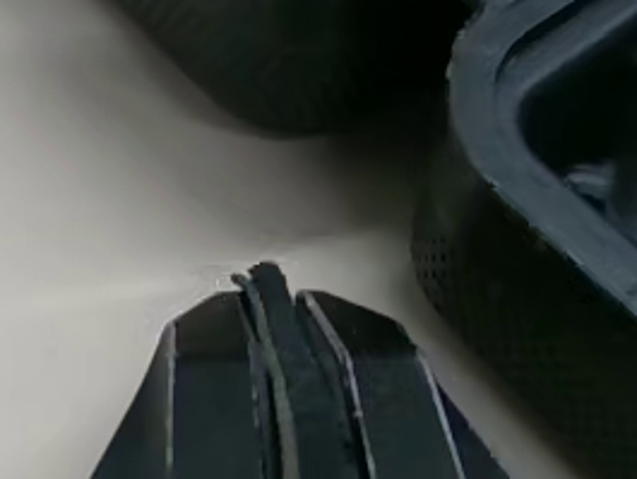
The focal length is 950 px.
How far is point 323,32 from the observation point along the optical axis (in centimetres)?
11.2

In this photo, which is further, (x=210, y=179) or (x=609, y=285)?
(x=210, y=179)

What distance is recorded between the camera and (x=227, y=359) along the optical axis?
7.4 centimetres

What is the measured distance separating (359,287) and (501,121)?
0.03 meters

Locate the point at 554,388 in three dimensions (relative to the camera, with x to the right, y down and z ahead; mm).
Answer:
(24, 15, 98)

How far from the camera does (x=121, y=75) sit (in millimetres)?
127

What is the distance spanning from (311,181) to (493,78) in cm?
3.0

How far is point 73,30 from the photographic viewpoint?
0.13 metres

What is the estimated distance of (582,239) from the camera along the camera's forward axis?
0.09 m

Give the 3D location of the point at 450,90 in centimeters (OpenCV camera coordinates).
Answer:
(1.3, -1.5, 9.9)

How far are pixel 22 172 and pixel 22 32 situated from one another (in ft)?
0.08

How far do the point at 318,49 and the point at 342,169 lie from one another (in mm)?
16

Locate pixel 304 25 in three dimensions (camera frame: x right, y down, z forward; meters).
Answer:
(-0.002, -0.024, 0.111)

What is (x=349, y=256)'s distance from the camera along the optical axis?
11.5 cm

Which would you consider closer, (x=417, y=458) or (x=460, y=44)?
(x=417, y=458)

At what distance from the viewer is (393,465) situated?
2.53 inches

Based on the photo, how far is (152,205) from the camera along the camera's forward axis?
116 millimetres

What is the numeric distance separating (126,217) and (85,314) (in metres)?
0.01

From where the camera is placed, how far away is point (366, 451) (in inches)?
2.56

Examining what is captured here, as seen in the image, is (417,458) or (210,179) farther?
(210,179)
